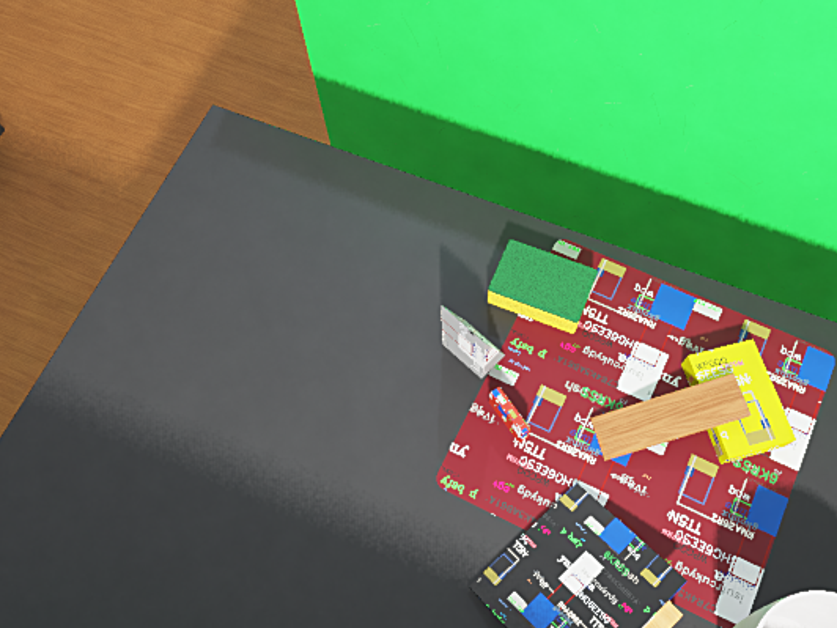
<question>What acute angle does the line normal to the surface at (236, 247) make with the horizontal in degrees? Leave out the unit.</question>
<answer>90</answer>
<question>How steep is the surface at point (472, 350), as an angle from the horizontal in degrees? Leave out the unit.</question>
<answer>90</answer>
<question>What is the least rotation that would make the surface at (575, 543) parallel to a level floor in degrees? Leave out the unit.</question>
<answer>15</answer>
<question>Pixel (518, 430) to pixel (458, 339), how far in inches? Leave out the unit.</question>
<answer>4.7</answer>
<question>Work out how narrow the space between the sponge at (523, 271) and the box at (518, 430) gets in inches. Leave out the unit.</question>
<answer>4.2</answer>
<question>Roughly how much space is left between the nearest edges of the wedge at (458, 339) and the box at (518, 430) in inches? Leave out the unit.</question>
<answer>1.1</answer>
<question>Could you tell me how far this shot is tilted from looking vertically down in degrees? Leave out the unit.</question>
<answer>25</answer>
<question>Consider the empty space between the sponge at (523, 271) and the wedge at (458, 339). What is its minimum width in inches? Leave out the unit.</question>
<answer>1.4</answer>
